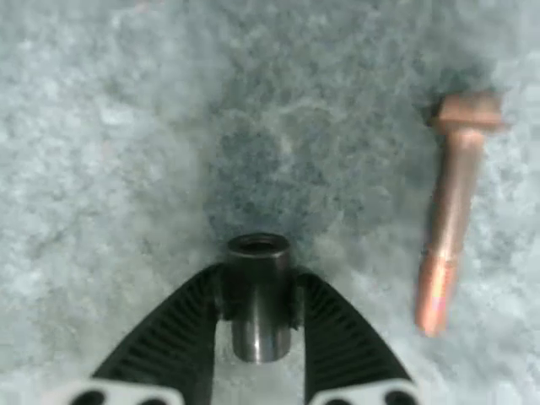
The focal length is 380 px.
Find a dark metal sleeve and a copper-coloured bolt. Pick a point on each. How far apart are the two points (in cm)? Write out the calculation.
Dark metal sleeve: at (257, 308), depth ~ 10.4 cm
Copper-coloured bolt: at (451, 212), depth ~ 10.5 cm
Difference in the image plane ~ 5.9 cm
Depth difference = 10.5 - 10.4 = 0.1 cm
Straight-line distance = sqrt(difference in the image plane**2 + depth difference**2) = sqrt(5.9**2 + 0.1**2) = 5.9 cm
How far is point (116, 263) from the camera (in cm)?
11.3
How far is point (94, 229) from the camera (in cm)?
10.9
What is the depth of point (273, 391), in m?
0.127
